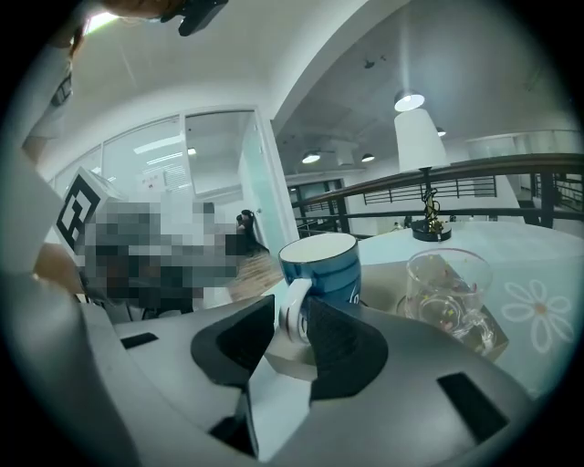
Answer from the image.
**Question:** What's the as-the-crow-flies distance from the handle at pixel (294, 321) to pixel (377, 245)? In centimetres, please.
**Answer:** 39.5 cm

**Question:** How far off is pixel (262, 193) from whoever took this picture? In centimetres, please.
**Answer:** 201.3 cm

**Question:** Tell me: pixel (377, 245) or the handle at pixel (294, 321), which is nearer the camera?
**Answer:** the handle at pixel (294, 321)

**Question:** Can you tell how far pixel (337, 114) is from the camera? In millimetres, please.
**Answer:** 2832 mm

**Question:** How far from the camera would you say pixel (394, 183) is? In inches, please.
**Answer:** 26.3 in

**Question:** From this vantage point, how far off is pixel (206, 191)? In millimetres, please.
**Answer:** 3572 mm

